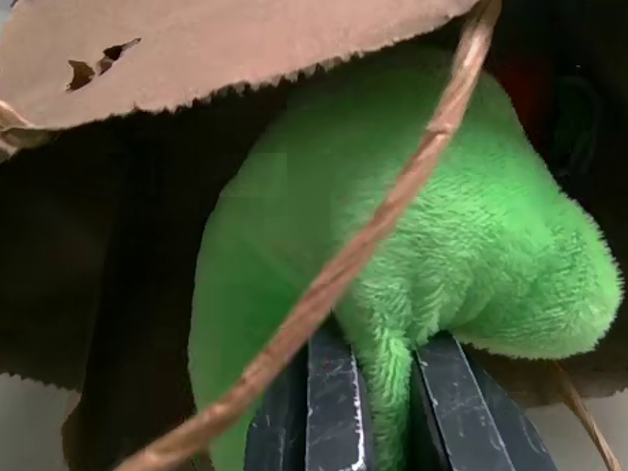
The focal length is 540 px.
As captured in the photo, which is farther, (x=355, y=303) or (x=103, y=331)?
(x=103, y=331)

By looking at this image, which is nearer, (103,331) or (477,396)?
(477,396)

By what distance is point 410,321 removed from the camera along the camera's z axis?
7.4 centimetres

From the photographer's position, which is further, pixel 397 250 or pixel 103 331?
pixel 103 331

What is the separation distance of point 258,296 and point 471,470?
0.167 ft

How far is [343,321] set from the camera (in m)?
0.074

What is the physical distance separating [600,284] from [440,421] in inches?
1.82

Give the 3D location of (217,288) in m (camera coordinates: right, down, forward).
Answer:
(-0.019, 0.011, 0.106)

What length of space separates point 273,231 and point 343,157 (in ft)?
0.058

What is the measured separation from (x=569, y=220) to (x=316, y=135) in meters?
0.046

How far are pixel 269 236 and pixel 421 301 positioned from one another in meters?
0.031

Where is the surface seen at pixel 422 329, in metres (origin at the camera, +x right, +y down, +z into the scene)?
(0.015, 0.013, 0.075)

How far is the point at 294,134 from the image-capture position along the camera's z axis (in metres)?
0.094

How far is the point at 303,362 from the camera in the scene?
0.072 meters

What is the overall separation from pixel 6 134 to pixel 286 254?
1.92 inches

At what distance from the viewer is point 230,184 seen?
110mm

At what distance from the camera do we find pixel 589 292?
0.089 meters

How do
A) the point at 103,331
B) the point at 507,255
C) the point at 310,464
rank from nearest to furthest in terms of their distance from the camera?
the point at 310,464 < the point at 507,255 < the point at 103,331

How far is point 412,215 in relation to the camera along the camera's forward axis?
76 mm

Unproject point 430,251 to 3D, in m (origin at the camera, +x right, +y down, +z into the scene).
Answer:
(0.016, 0.002, 0.075)

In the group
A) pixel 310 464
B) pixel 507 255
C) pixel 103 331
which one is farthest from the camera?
pixel 103 331

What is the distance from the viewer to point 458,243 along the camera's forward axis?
7.6 cm

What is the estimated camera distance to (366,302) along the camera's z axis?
7.2 cm
